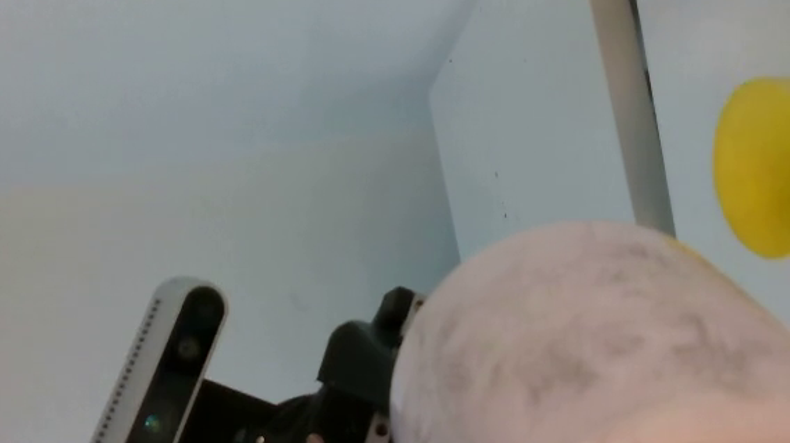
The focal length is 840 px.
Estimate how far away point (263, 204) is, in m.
1.397
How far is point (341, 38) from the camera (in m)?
0.998
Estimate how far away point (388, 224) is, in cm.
144.3
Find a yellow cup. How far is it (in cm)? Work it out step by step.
Position in the image: (751, 153)
Edge pixels: (751, 81), (751, 250)
Size in pixels = 250 - 81 = 169 px
Actual size ~ 7.4 cm
Depth = focal length * actual size / size in pixels = 840 * 7.4 / 169 = 36.8 cm
